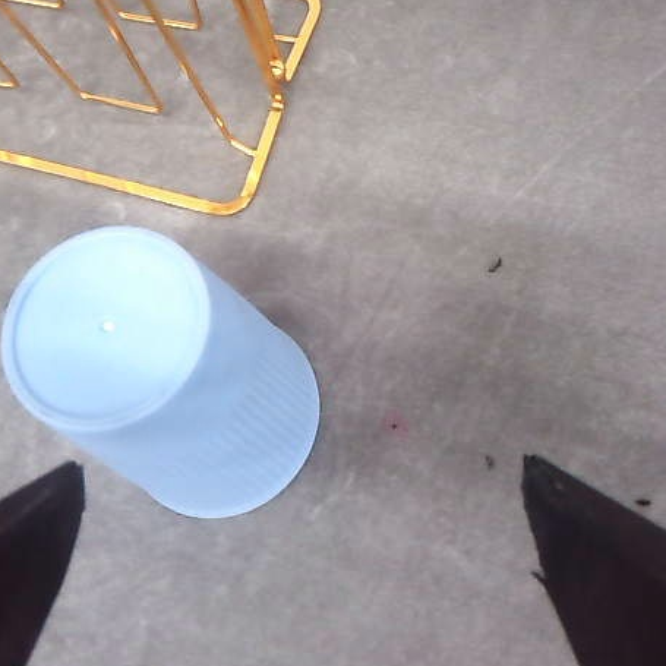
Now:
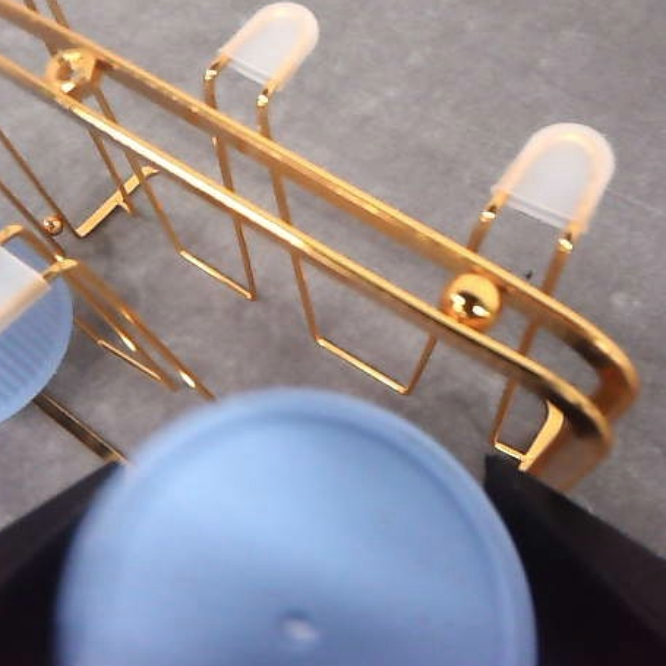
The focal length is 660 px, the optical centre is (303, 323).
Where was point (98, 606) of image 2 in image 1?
moved
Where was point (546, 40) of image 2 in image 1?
out of view
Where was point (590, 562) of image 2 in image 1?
on the gripper
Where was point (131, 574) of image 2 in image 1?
moved
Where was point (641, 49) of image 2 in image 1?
out of view
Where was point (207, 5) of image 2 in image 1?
out of view
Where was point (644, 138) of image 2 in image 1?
out of view
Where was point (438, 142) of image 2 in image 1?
out of view
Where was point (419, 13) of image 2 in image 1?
out of view
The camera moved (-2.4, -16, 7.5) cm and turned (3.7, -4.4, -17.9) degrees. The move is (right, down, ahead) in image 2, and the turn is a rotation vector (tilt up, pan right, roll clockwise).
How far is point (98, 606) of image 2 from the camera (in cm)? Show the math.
In image 1: it moved, so can't triangulate
Estimated depth ≈ 8.6 cm
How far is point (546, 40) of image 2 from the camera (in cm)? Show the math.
In image 1: out of view, so can't triangulate
Estimated depth ≈ 35.0 cm
